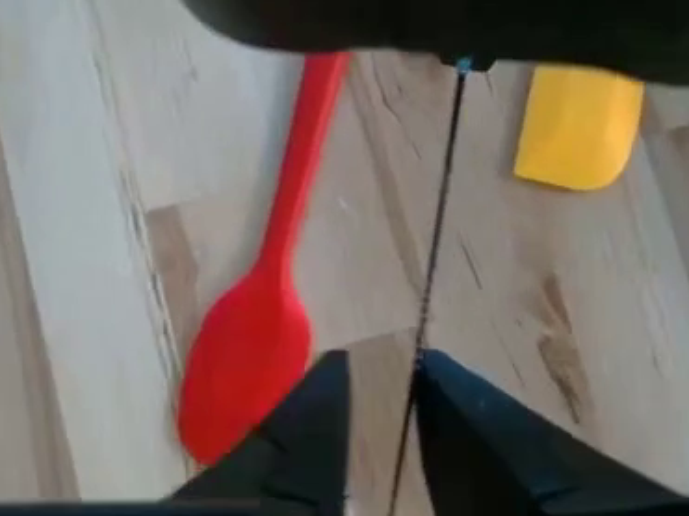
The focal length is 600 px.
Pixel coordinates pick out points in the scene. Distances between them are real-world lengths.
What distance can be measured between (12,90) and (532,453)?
21.8 centimetres

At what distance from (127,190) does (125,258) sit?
2.4 cm

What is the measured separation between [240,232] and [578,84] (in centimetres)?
12.3

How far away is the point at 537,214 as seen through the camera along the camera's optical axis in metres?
0.204

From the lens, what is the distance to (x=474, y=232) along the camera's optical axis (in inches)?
8.02

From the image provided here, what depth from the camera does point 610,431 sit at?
0.196m

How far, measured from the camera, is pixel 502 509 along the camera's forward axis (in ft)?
0.215

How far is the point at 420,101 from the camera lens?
0.209m

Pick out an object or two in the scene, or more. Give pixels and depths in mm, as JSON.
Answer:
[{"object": "red spoon", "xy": [251, 351], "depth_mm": 196}]

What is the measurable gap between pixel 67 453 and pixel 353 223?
0.405 feet

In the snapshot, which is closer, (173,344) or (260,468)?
(260,468)

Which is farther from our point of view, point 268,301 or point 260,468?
point 268,301

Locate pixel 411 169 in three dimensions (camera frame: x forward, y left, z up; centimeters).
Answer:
(20.6, -2.3, 3.0)

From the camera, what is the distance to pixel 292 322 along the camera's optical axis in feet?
0.648

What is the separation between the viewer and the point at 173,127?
210 mm

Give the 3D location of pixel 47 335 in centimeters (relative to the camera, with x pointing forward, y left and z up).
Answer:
(20.3, 10.2, -2.6)

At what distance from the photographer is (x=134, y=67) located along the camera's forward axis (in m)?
0.213
